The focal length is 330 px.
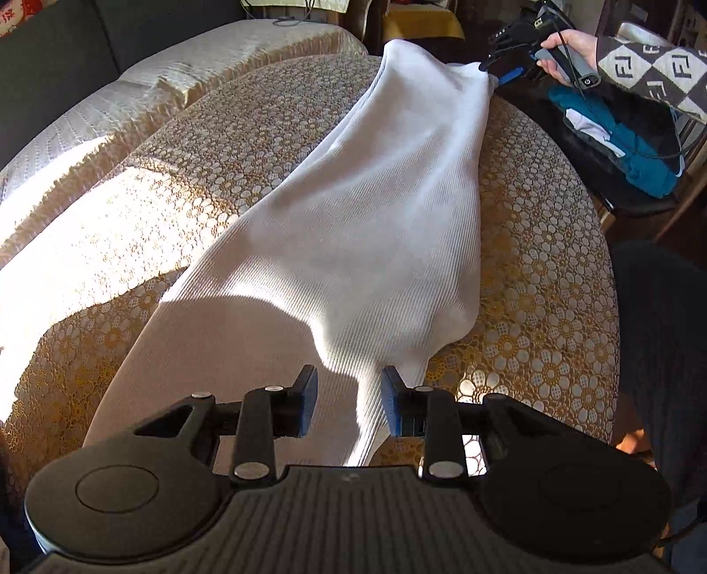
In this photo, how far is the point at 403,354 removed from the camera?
205 mm

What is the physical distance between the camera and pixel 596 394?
0.698 feet

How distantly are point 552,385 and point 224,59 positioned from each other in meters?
0.999

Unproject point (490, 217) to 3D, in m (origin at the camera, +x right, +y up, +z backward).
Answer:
(0.142, 0.078, -0.308)

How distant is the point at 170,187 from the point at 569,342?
43.7cm

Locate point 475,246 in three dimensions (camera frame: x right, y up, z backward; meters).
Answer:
(0.103, 0.040, -0.258)

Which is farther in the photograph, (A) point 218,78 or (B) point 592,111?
(A) point 218,78

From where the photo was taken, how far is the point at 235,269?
8.76 inches

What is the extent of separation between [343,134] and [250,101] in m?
0.224

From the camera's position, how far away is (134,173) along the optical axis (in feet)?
1.132

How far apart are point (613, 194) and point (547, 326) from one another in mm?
381

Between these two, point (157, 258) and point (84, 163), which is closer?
point (157, 258)

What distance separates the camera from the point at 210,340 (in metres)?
0.196

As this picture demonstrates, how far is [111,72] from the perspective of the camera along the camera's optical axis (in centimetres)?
75.2

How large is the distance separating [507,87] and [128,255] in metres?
0.778

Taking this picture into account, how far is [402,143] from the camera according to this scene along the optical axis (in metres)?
0.332

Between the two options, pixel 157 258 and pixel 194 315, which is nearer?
pixel 194 315

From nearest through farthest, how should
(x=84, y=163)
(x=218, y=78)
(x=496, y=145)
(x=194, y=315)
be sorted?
(x=194, y=315) → (x=496, y=145) → (x=84, y=163) → (x=218, y=78)

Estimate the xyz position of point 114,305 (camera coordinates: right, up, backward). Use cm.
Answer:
(-21.5, -1.0, -24.7)

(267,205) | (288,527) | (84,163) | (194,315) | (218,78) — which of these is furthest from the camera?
(218,78)

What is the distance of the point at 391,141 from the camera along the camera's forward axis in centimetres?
33.3

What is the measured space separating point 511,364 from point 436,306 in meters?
0.078

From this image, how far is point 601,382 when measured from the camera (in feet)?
0.714
